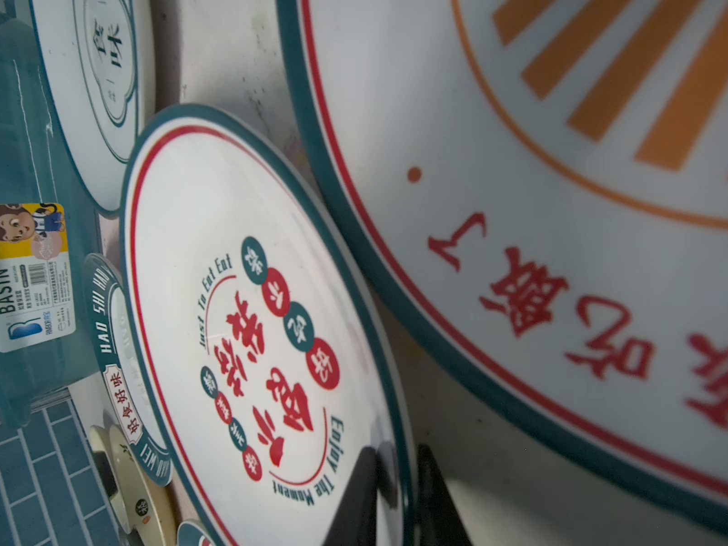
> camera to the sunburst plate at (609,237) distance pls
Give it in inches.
Maybe 2.0 in.
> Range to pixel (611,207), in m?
Pixel (611,207) sits about 0.050 m away.
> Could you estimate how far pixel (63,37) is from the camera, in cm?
About 22.8 cm from the camera.
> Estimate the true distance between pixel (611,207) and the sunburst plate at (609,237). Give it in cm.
Best guess: 0.5 cm.
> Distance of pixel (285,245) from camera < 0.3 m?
Yes
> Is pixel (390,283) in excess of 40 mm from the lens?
Yes
